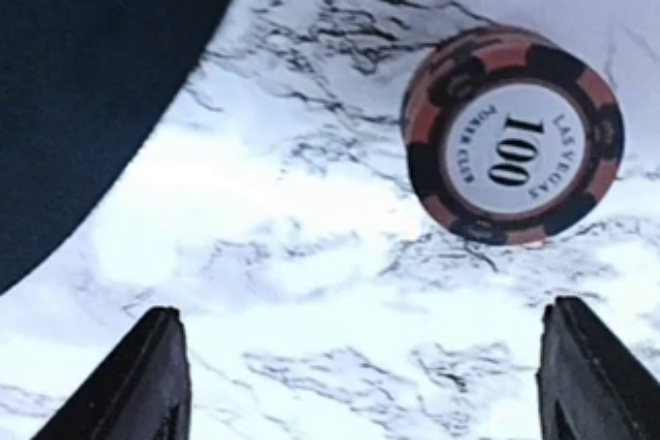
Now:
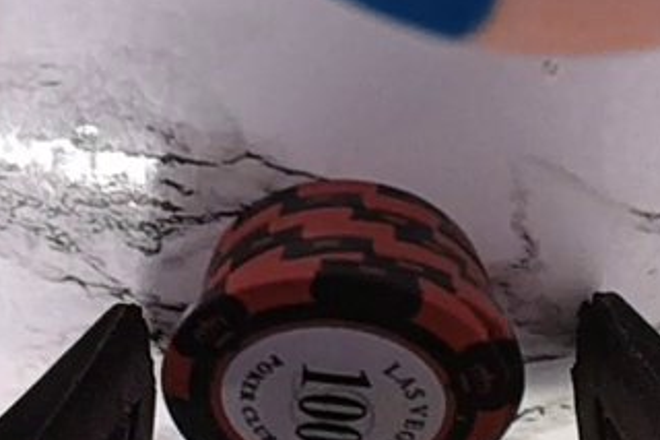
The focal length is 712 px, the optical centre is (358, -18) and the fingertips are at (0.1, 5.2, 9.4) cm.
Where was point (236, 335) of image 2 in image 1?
[473, 88]
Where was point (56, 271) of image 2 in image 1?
[286, 88]
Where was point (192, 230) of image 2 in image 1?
[402, 56]
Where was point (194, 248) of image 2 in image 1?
[399, 71]
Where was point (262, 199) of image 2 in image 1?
[455, 35]
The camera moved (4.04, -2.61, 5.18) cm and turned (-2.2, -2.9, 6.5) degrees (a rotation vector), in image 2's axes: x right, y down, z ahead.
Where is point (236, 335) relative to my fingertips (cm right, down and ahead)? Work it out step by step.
Same point in image 1: (473, 88)
Lens distortion: too large to triangulate
Depth by eye ≈ 6.9 cm
Right of the camera ≈ -1.3 cm
Down from the camera ≈ 3.8 cm
Offset = (right, down, depth) - fingertips = (-1.3, 3.8, 6.9) - (0.1, 5.2, 9.4) = (-1.4, -1.4, -2.5) cm
Would the fingertips close on that exact spot? no
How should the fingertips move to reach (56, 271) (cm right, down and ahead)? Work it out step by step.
Same point in image 1: (286, 88)
Lens distortion: too large to triangulate
Depth by eye ≈ 9.5 cm
Right of the camera ≈ -4.5 cm
Down from the camera ≈ 4.3 cm
Offset = (right, down, depth) - fingertips = (-4.5, 4.3, 9.5) - (0.1, 5.2, 9.4) = (-4.6, -0.9, 0.1) cm
Would the fingertips close on that exact spot? maybe
